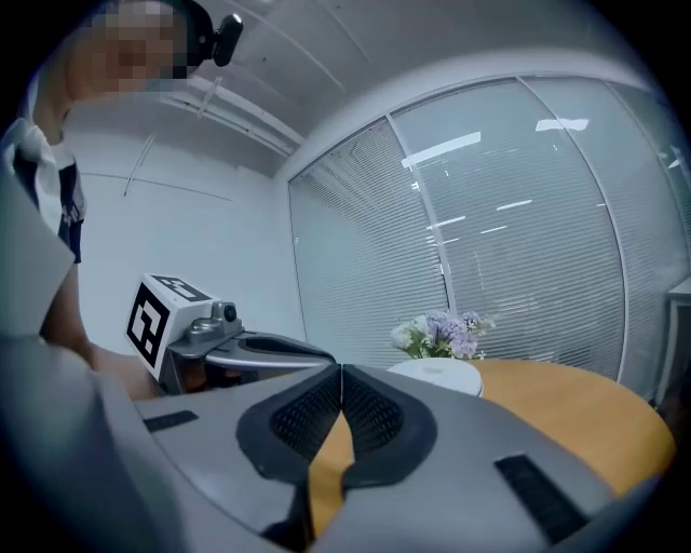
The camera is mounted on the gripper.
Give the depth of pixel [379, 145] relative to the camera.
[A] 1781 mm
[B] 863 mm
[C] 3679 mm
[B] 863 mm
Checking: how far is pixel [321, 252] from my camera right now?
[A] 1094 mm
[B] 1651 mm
[A] 1094 mm
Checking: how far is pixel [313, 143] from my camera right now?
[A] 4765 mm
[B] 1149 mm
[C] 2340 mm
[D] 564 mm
[B] 1149 mm
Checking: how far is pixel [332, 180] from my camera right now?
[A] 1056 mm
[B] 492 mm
[A] 1056 mm
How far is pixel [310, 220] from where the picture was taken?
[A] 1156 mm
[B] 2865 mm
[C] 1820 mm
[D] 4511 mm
[A] 1156 mm
